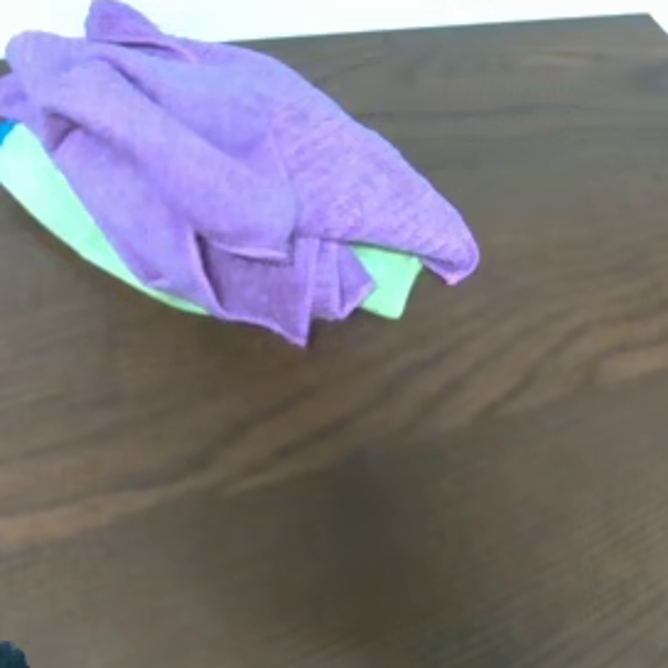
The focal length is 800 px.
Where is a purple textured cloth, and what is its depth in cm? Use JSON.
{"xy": [222, 165], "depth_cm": 36.9}
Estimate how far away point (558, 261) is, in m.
0.514
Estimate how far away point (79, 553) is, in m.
0.350
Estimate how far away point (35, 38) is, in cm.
43.5
